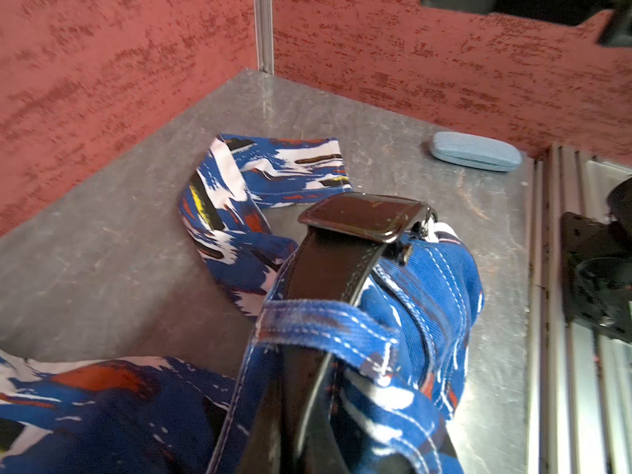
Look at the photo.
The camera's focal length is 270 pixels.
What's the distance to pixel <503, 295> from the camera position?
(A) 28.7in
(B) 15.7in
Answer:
B
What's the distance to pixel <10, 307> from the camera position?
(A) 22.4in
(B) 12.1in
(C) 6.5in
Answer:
B
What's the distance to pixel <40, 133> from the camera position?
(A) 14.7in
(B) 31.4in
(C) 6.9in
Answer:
A
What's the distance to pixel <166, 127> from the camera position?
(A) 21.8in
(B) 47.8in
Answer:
A
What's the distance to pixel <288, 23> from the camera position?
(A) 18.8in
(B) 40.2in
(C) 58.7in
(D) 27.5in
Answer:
D
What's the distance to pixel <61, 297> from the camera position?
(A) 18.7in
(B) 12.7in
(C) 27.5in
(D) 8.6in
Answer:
B
